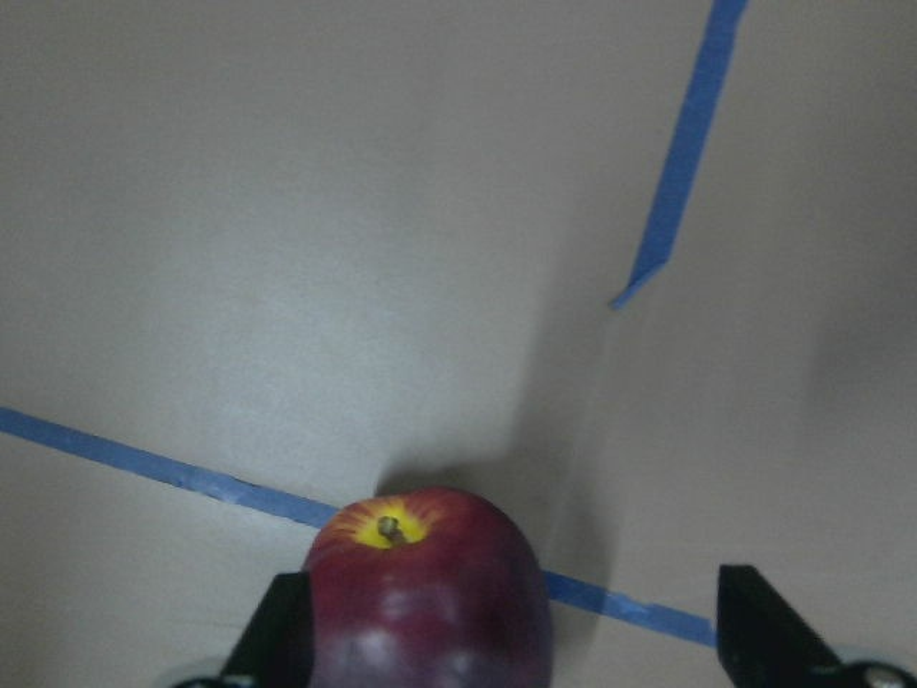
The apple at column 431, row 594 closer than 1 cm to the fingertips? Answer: No
